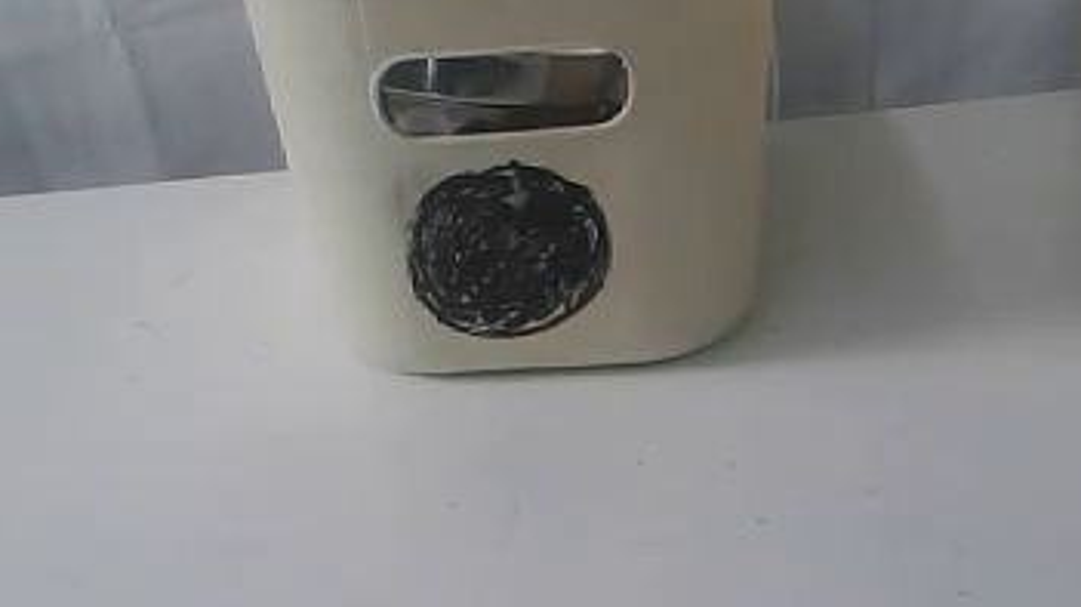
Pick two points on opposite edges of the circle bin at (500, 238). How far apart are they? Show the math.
True size ≈ 15.8 cm
Edges: (271, 100), (769, 71)
Size in the image = √((769 − 271)² + (100 − 71)²) = 499 px
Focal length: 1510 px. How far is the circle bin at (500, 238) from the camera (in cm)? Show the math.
Depth = focal length × true size ÷ size in the image = 1510 × 15.8 ÷ 499 = 47.8 cm
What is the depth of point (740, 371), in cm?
52.0
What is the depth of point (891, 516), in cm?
43.9
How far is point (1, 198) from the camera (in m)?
0.727
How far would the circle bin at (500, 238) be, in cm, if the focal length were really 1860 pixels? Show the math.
Depth = focal length × true size ÷ size in the image = 1860 × 15.8 ÷ 499 = 58.9 cm
